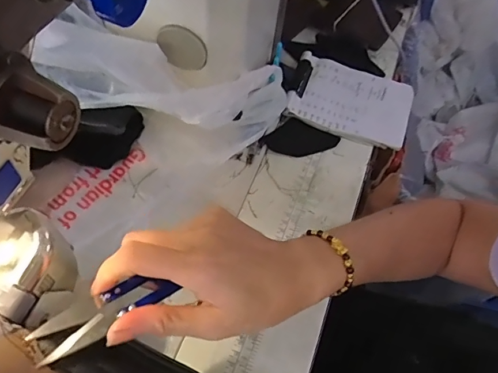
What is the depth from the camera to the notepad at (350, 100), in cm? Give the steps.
Opposite edges: (289, 91), (406, 130)
Physical span across the line of sight ≈ 15.2 cm
Apparent span = √((406 - 289)² + (130 - 91)²) = 123 px
Focal length ≈ 430 px
Depth = focal length × physical span / apparent span = 430 × 15.2 / 123 = 53.1 cm
